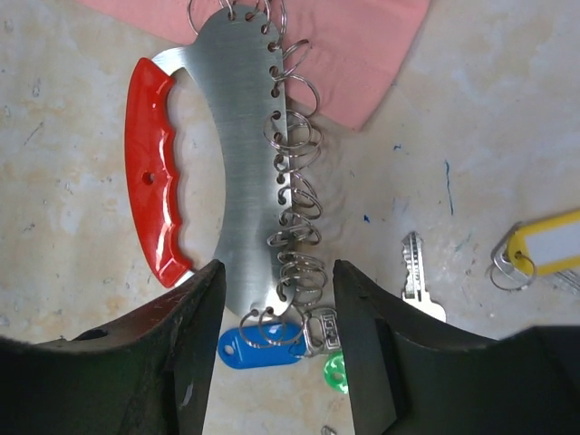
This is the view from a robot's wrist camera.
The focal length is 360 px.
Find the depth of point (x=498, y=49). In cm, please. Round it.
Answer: 15 centimeters
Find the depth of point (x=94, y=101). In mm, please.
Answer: 192 millimeters
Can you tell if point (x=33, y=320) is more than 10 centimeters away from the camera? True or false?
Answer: true
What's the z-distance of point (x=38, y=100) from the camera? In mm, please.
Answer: 199 millimeters
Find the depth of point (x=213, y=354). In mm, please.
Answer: 119 millimeters
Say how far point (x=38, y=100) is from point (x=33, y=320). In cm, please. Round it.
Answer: 13 centimeters
